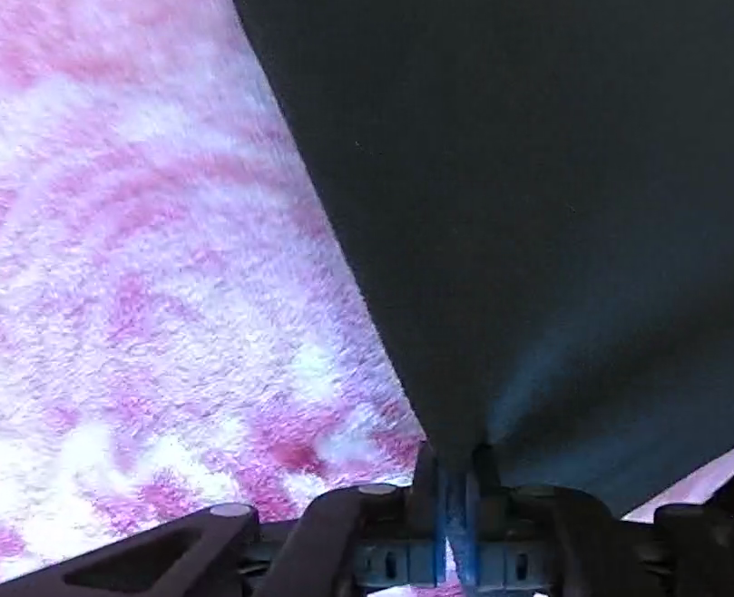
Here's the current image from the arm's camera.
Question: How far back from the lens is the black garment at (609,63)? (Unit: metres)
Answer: ~0.199m

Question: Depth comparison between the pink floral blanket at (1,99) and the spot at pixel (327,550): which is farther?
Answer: the pink floral blanket at (1,99)

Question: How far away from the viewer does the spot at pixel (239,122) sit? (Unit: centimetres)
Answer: ~19.1cm

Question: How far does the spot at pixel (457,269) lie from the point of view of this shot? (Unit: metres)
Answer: ~0.190m

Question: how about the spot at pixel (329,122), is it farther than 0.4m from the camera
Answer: no

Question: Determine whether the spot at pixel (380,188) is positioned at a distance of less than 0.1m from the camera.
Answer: no

